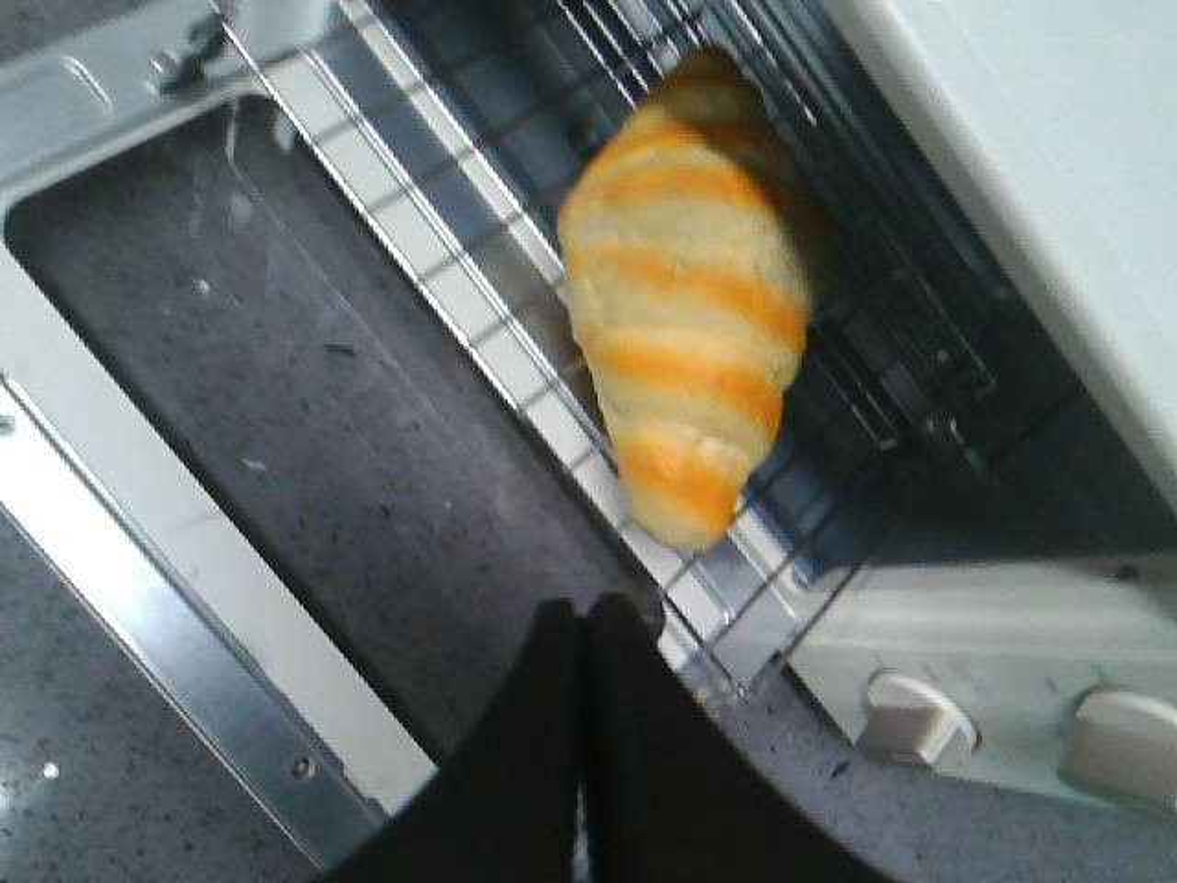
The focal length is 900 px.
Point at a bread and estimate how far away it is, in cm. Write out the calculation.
Location: (692, 234)
Opposite edges: (642, 102), (759, 463)
Span in pixels = √((759 − 642)² + (463 − 102)²) = 379 px
Real span ≈ 10.8 cm
Depth = focal length × real span ÷ span in pixels = 900 × 10.8 ÷ 379 = 25.6 cm
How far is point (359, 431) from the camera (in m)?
0.30
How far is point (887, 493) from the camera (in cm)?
34.1
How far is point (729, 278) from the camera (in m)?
0.24
